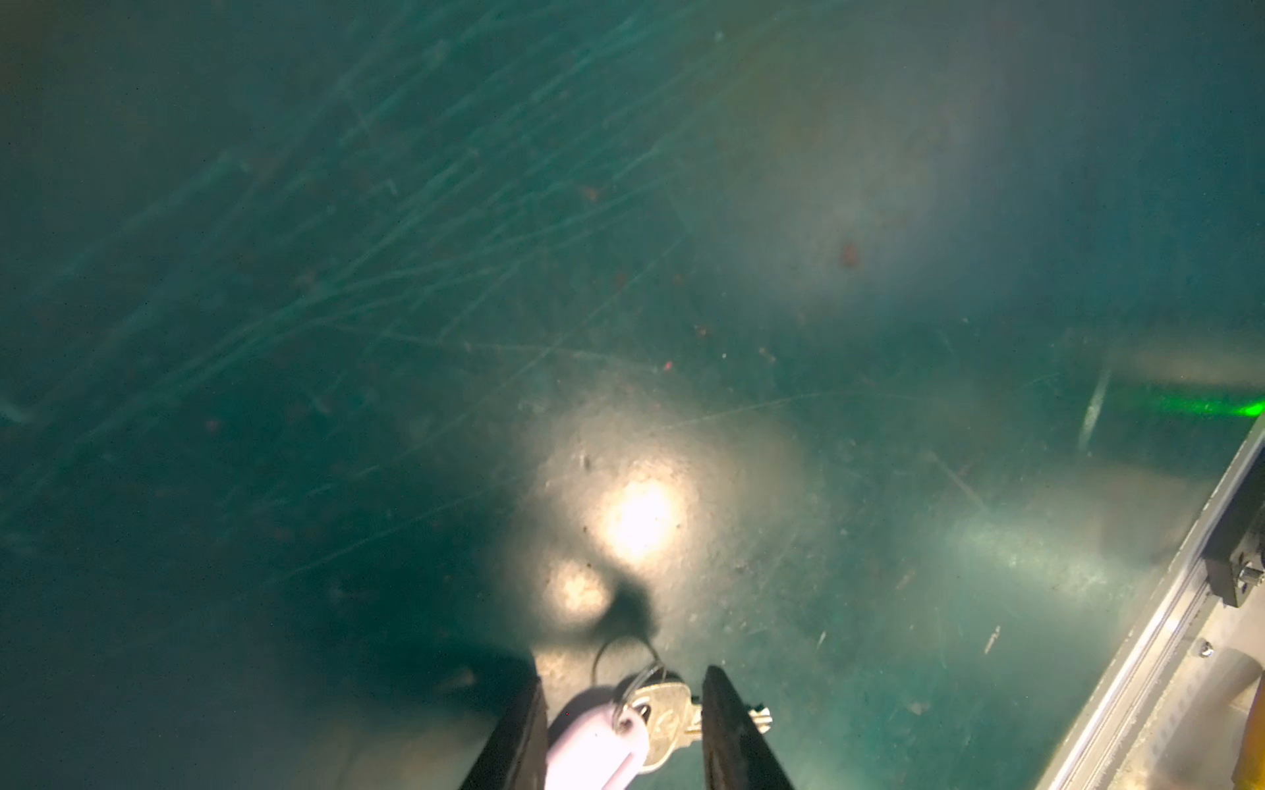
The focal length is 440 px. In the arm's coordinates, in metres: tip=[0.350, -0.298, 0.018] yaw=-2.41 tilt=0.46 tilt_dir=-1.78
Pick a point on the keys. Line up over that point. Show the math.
Keys: pixel (667, 714)
Spot straight below the gripper: (602, 663)
Error right in the image: about 0.016 m
Error up in the image: about -0.017 m
Image right, in the arm's axes = (cos(yaw), sin(yaw)) = (cos(-2.41), sin(-2.41)) = (-0.744, -0.668)
Image up, in the arm's axes = (-sin(yaw), cos(yaw)) = (0.668, -0.744)
Move = error right * image right + error up * image up = 0.016 * (-0.744, -0.668) + (-0.017) * (0.668, -0.744) = (-0.023, 0.002) m
New position = tip + move = (0.350, -0.298) + (-0.023, 0.002) = (0.327, -0.296) m
Distance to move = sqrt((-0.023)^2 + 0.002^2) = 0.023 m
Lined up before the move (within 0.02 m)? 0.023 >= 0.02, so no
